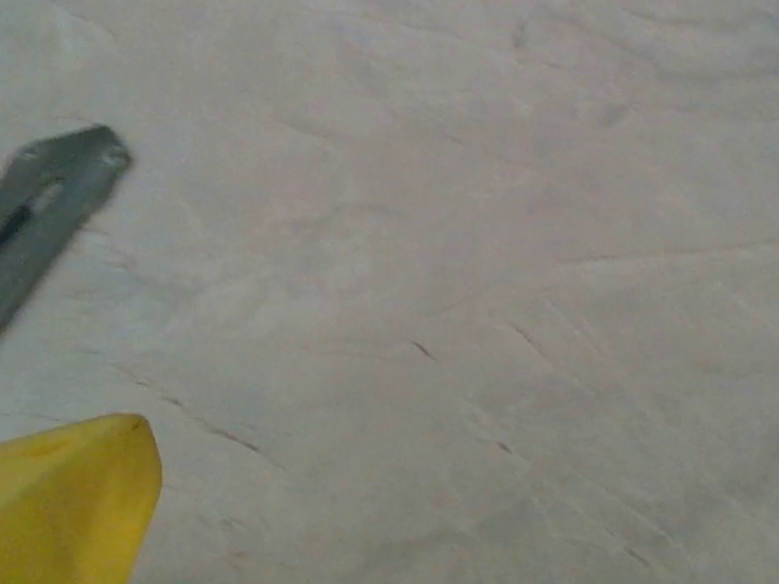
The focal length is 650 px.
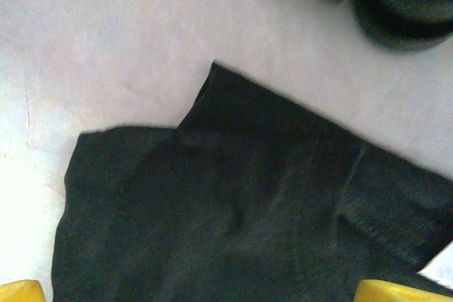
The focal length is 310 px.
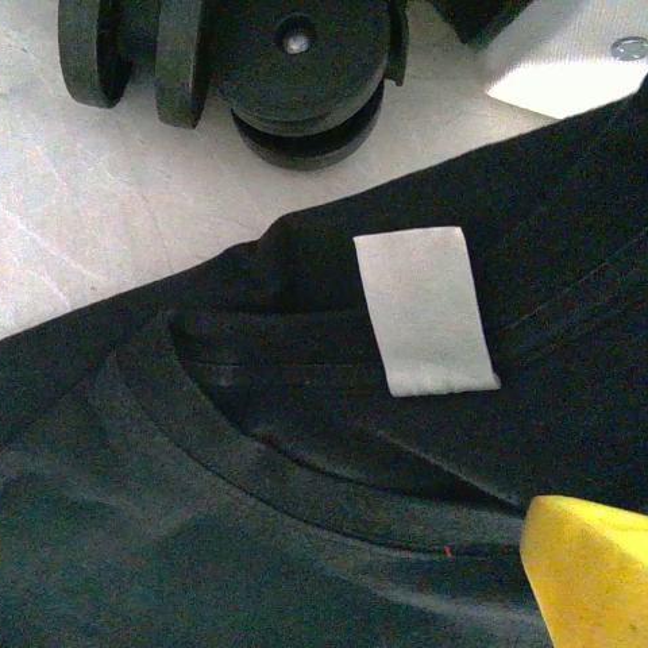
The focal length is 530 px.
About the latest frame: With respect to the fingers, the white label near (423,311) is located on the right.
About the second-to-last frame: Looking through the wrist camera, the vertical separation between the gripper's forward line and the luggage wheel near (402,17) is 7.8 centimeters up.
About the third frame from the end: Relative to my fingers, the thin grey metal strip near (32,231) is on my left.
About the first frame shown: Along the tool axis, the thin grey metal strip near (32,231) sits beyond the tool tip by 7.4 centimeters.
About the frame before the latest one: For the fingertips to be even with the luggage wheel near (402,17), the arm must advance 10.2 centimeters.
